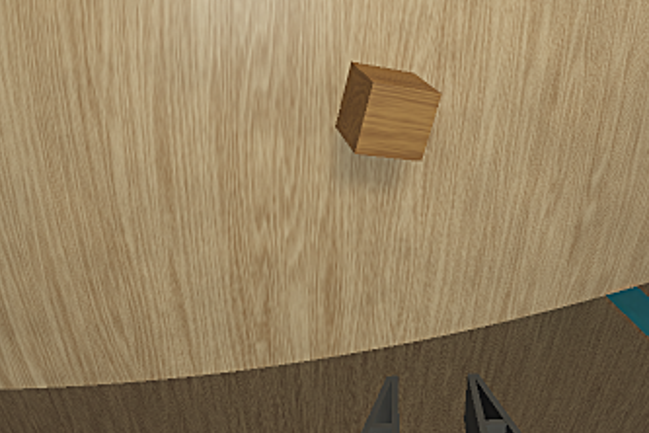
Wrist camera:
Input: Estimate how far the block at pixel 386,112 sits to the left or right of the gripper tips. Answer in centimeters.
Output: Something like 1.2 cm left.
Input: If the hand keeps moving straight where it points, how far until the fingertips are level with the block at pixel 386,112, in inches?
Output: Around 11.0 in to go.
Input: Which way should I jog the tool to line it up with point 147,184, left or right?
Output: Easy: left.
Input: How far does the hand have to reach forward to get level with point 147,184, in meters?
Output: Looks like 0.277 m.
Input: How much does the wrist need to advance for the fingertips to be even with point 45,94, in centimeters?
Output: 24.3 cm forward.
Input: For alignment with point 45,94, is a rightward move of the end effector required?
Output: No.
